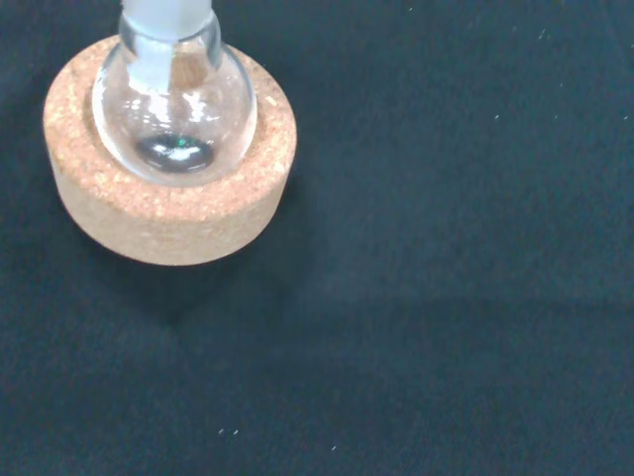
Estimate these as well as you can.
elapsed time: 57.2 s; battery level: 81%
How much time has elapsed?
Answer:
57.2 seconds
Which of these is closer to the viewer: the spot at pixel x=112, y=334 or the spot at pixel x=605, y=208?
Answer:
The spot at pixel x=112, y=334
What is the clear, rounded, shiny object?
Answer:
A round-bottomed glass flask
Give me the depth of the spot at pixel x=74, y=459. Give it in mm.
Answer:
166 millimeters
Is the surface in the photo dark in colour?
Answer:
Yes, it is.
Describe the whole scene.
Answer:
A clear round-bottomed glass flask rests in a round cork stand towards the upper left. The stand sits on a dark surface with a few tiny pale specks, and the rest of the view is mostly empty.
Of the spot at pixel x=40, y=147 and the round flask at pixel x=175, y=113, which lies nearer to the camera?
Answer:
The round flask at pixel x=175, y=113
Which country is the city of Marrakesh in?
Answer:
Marrakesh is in Morocco.
